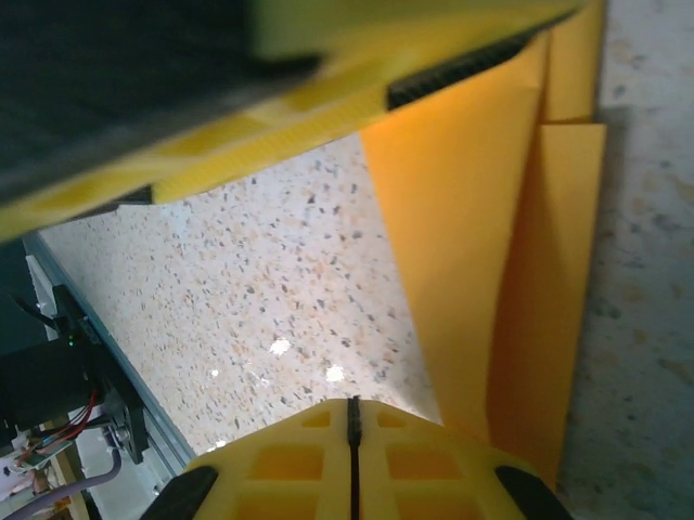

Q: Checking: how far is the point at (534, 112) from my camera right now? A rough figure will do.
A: 6 centimeters
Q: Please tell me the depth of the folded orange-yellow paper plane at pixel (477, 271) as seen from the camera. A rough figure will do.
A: 8 centimeters
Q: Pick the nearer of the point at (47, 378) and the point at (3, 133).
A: The point at (3, 133)
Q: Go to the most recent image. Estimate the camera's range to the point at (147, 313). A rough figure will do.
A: 24 centimeters
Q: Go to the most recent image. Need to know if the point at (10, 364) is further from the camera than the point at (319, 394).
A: Yes
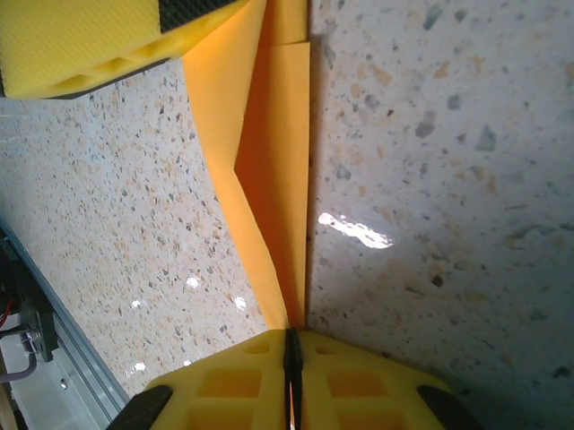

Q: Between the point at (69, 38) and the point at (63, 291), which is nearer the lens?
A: The point at (69, 38)
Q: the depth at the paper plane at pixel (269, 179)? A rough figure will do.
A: 8 centimeters
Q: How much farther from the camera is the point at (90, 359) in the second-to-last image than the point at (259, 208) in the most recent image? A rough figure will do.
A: 26 centimeters
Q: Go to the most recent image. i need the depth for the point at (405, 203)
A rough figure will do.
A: 6 centimeters
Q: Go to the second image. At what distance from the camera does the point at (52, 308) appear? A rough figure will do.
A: 29 centimeters
